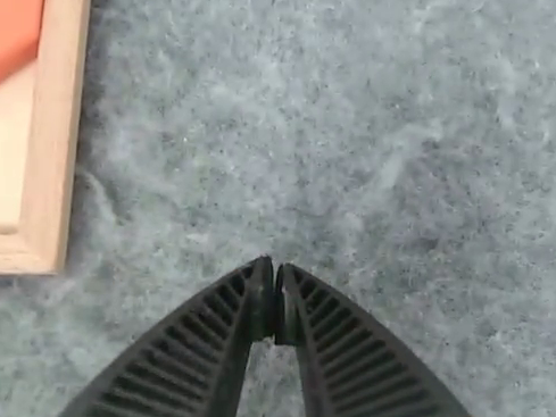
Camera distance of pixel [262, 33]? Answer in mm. about 162mm
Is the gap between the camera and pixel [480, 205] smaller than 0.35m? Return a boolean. true
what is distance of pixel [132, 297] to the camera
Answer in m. about 0.142m
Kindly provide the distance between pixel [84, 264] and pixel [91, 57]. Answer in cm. about 6.0cm
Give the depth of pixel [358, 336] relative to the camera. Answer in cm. about 10.3cm
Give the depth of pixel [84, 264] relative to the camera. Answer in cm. about 14.2cm
